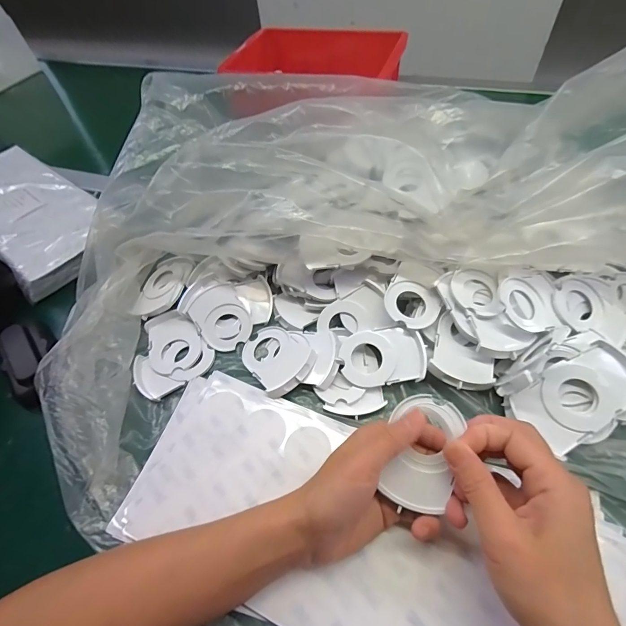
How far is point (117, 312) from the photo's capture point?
0.38 meters

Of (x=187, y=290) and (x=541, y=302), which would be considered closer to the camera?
(x=541, y=302)

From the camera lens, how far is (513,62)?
86.9 cm

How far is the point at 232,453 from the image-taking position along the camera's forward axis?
1.010ft

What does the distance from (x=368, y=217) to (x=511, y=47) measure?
0.82 metres

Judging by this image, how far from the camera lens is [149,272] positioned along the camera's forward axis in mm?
446

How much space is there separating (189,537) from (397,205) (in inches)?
13.45

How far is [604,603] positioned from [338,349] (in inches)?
9.28

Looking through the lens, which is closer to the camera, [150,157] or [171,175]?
[171,175]

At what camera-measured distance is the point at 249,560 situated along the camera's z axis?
0.750 ft

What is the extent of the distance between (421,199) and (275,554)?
0.33 metres

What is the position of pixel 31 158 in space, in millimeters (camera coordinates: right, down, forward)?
(-443, -242, 559)

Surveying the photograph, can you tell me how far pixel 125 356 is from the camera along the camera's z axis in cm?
36.6

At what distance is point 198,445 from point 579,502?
0.28 metres

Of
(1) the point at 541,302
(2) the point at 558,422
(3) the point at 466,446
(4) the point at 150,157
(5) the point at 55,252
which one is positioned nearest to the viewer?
(3) the point at 466,446

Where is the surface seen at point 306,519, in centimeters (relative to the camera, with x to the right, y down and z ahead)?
(-0.4, 13.1, 22.4)

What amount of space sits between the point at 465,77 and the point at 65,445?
3.733 feet

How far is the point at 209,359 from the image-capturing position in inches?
14.73

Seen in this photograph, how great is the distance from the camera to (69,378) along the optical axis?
0.33 metres

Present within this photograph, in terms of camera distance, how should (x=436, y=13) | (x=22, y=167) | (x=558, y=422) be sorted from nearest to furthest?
1. (x=558, y=422)
2. (x=22, y=167)
3. (x=436, y=13)

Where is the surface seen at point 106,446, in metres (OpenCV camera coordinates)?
(-0.180, 0.117, 0.310)

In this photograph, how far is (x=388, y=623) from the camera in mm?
236

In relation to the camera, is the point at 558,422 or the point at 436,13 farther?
the point at 436,13
